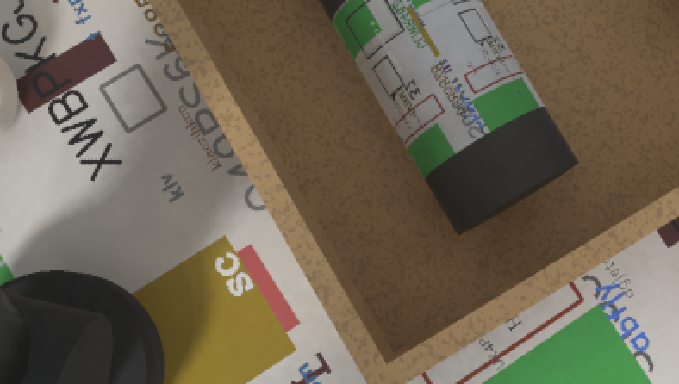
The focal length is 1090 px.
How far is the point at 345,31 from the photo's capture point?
67.5cm

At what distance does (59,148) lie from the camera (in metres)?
0.74

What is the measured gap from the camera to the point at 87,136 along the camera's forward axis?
2.442 feet

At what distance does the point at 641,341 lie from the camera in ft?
2.31

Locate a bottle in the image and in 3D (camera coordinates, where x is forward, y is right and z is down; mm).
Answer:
(407, 14), at (646, 40, -105)

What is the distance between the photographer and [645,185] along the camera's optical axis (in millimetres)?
711

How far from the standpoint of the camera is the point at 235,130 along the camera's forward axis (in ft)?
1.85
